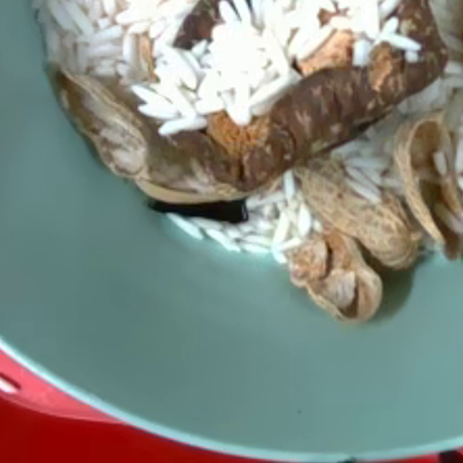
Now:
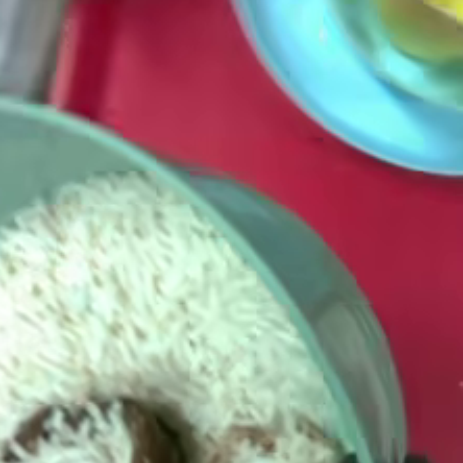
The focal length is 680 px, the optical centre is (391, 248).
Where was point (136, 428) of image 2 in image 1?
moved
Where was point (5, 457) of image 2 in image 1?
moved
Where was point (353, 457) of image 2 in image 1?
on the gripper
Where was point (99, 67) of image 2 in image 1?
out of view
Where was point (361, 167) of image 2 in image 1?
out of view
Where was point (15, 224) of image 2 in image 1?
out of view
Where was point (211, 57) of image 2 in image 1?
out of view
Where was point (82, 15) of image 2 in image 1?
out of view
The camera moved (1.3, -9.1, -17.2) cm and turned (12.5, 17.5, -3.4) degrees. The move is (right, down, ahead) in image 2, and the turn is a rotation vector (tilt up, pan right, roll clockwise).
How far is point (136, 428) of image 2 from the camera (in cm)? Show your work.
Match in image 1: it moved, so can't triangulate
Estimated depth ~ 12.2 cm
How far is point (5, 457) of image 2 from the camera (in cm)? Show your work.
Match in image 1: it moved, so can't triangulate
Estimated depth ~ 13.2 cm
